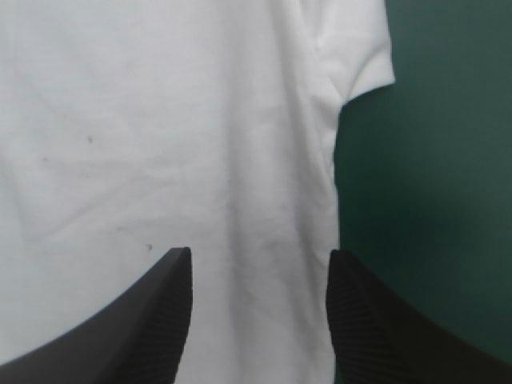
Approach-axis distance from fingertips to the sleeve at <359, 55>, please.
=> 43 millimeters.
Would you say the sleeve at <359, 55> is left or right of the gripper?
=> Right.
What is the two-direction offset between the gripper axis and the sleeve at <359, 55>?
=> 35 millimeters to the right / 63 millimeters up.
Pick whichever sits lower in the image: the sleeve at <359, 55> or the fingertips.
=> The fingertips.
